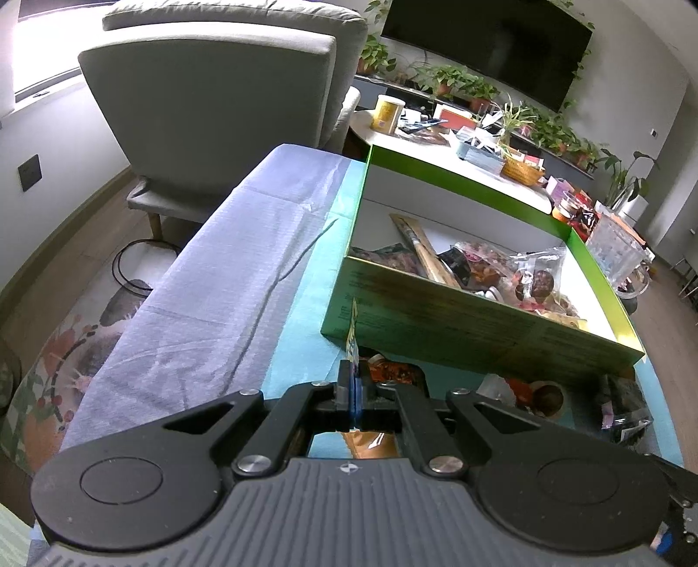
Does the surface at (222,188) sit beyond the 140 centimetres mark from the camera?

Nope.

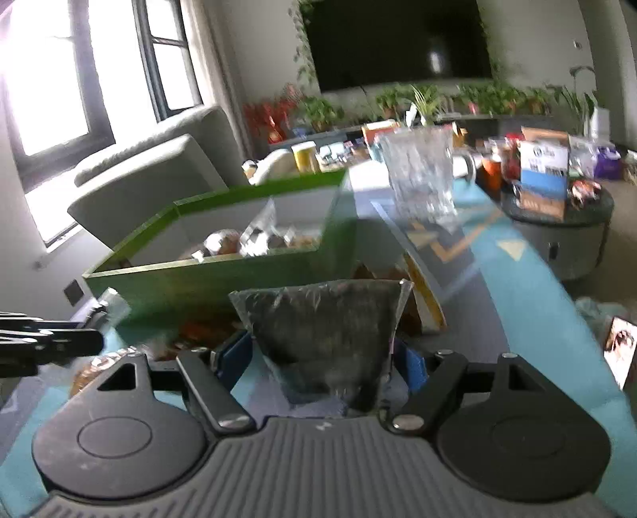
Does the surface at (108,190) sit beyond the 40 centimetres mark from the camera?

Yep.

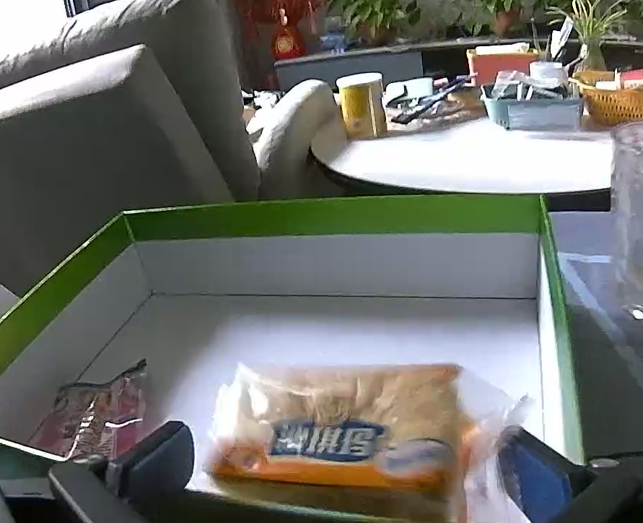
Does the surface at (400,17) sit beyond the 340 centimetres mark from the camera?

Nope.

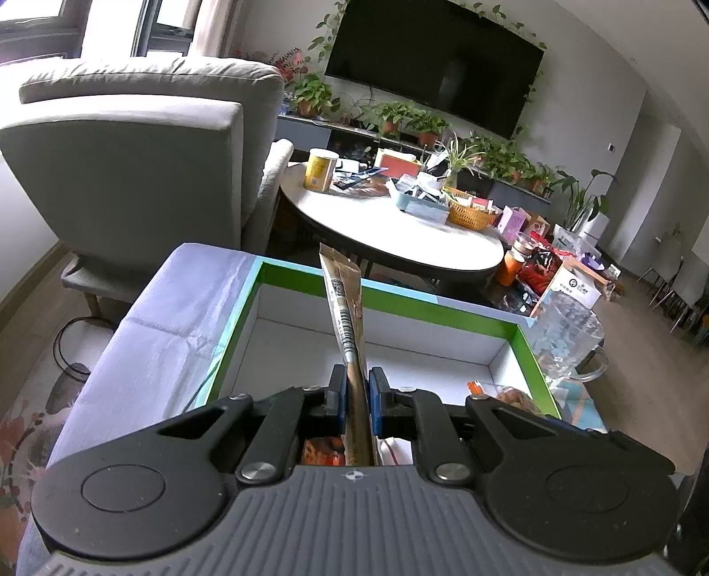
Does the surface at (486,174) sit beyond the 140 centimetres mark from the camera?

Yep.

